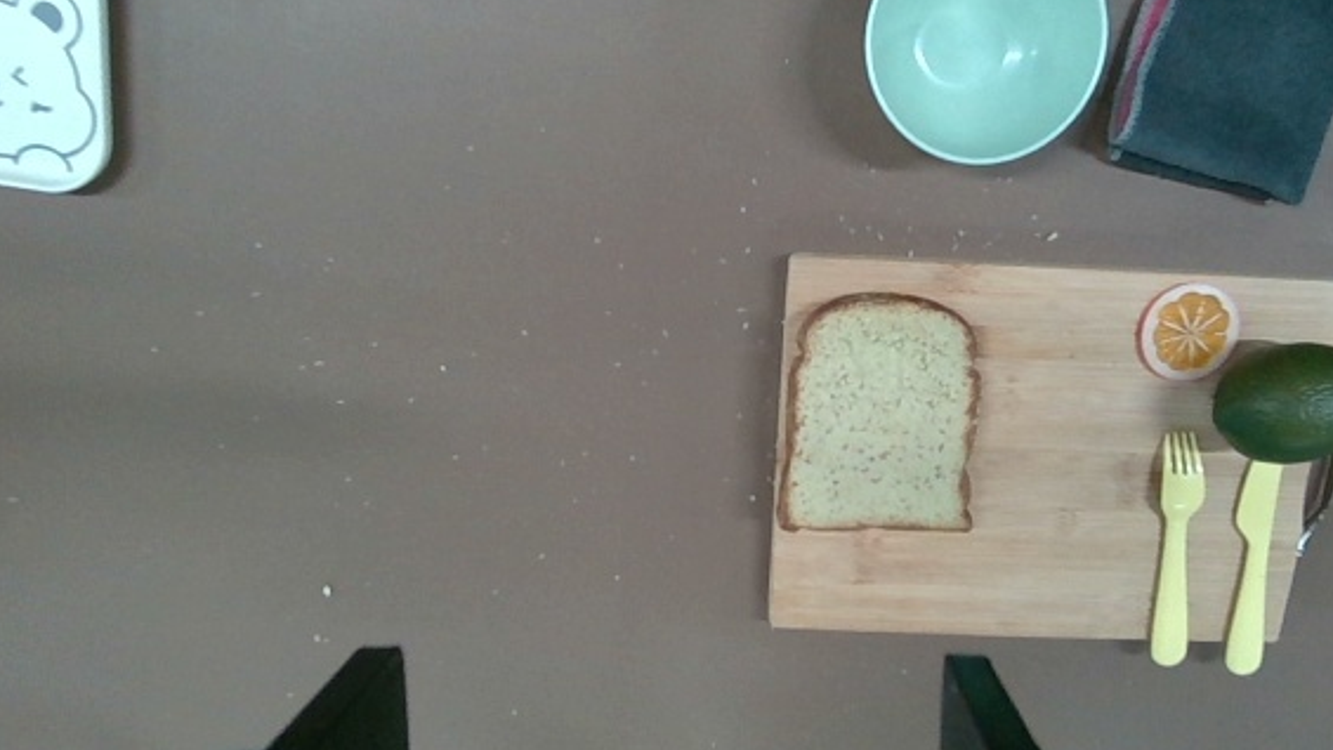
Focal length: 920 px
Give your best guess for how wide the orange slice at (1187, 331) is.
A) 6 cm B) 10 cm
A)
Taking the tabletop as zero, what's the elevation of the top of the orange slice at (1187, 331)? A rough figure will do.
2 cm
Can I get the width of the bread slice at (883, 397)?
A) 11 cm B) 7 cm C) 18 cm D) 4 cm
A)
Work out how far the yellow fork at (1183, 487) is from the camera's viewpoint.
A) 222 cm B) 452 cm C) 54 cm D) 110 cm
C)
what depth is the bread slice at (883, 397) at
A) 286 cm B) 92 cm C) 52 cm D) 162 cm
C)
